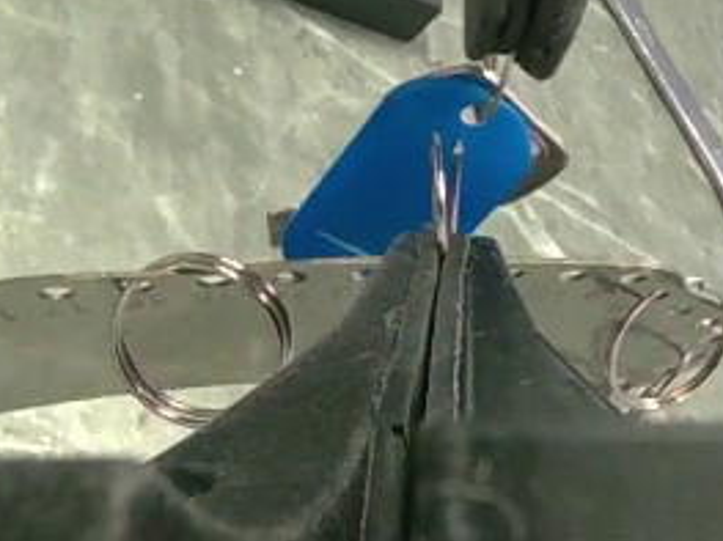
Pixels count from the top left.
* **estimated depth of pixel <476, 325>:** 4.3 in.
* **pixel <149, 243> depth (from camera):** 15.1 in.
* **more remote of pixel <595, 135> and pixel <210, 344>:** Pixel <595, 135>.
